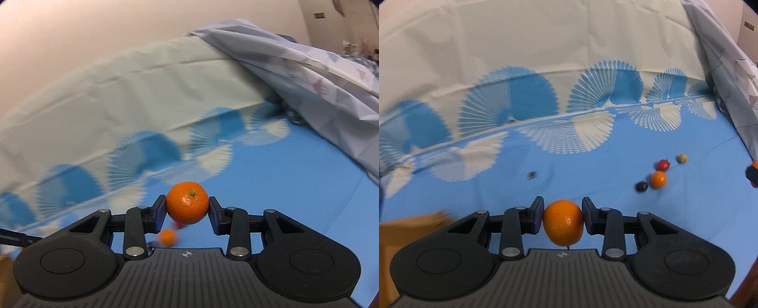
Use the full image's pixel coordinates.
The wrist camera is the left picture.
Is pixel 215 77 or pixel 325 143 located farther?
pixel 215 77

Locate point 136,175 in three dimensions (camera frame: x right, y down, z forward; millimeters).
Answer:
(-172, 57, 573)

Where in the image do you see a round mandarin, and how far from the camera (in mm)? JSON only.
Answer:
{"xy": [187, 202], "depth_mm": 118}

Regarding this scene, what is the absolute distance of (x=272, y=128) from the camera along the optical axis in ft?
2.10

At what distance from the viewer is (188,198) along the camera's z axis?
120 millimetres

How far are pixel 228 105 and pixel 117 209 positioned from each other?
0.53m

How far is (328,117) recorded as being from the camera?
0.46 meters

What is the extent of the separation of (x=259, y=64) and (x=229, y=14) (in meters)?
0.45

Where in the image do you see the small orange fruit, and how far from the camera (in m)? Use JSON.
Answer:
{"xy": [167, 237], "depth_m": 0.324}

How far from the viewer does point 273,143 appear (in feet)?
1.84

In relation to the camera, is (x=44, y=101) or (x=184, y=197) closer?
(x=184, y=197)

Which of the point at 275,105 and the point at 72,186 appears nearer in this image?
the point at 72,186

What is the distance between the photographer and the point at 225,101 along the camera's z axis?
0.64 meters

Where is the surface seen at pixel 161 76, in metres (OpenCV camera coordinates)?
(-0.089, -0.280, 0.555)

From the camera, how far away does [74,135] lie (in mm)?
483

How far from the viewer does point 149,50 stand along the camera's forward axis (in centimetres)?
53.0

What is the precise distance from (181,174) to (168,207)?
42.6 cm

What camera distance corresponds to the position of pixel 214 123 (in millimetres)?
644

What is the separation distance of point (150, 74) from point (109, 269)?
599 millimetres
